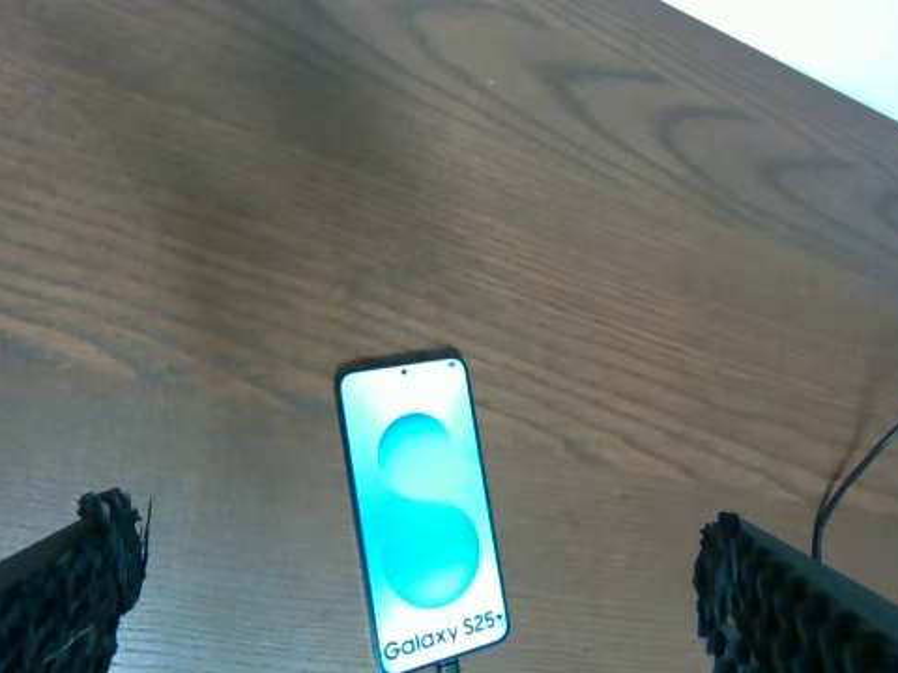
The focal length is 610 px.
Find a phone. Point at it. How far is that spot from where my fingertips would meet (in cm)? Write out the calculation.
Where the fingertips would meet: at (413, 552), depth ≈ 9.5 cm
Phone: at (405, 399), depth ≈ 32.6 cm
Forward = object depth - fingertip depth = 32.6 - 9.5 = 23.1 cm
Right of the fingertips ≈ -0.7 cm
Down from the fingertips ≈ -0.1 cm
Total distance = sqrt(forward^2 + right^2 + down^2) = sqrt(23.1^2 + (-0.7)^2 + (-0.1)^2) = 23.1 cm
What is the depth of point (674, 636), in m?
0.376
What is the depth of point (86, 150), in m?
0.296
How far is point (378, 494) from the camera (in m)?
0.314
